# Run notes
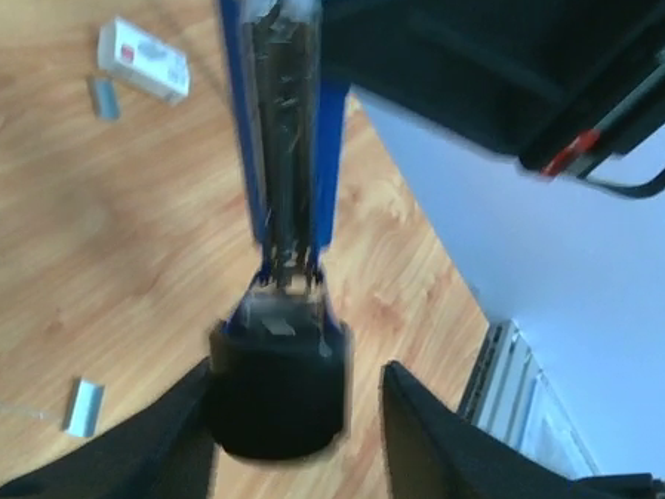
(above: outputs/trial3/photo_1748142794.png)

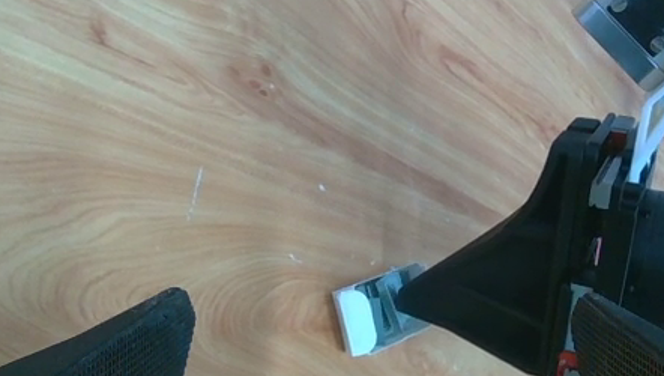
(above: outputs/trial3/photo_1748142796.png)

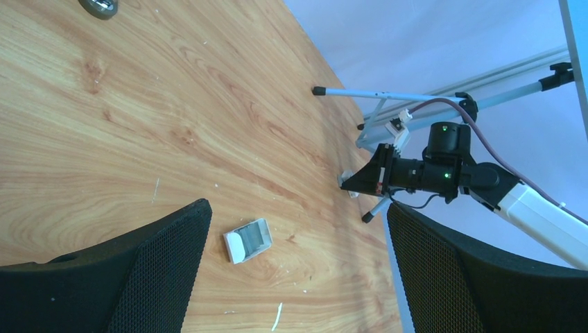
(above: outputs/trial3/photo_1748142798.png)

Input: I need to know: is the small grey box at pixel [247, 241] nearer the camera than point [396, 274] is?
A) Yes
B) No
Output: A
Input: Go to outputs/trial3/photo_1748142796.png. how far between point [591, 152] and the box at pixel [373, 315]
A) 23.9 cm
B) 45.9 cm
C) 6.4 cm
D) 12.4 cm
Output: D
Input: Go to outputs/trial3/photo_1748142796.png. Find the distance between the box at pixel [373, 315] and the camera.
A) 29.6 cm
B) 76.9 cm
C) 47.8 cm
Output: A
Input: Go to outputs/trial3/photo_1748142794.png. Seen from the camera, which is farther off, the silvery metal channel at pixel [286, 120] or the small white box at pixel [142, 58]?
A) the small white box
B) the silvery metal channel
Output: A
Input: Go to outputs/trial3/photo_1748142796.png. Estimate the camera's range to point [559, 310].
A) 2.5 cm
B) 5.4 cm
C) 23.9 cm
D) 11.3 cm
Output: C
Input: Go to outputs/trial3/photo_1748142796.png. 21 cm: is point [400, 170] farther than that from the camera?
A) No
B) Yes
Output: B
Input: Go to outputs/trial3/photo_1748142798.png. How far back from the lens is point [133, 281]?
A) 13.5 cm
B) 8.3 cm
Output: B
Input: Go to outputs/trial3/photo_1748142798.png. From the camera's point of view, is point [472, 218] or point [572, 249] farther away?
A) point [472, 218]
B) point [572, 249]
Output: A
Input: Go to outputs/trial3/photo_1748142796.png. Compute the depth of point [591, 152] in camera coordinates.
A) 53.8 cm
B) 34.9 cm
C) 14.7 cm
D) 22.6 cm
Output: D
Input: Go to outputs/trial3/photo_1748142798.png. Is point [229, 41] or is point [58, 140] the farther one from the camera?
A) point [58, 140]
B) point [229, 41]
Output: B
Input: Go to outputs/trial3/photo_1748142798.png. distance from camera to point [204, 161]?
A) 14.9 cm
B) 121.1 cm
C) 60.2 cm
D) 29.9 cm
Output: D
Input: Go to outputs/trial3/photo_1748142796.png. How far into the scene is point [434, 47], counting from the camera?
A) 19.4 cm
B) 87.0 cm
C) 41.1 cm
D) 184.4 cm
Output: C
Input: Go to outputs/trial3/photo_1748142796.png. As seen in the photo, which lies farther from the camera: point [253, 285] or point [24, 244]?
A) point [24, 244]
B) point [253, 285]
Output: B
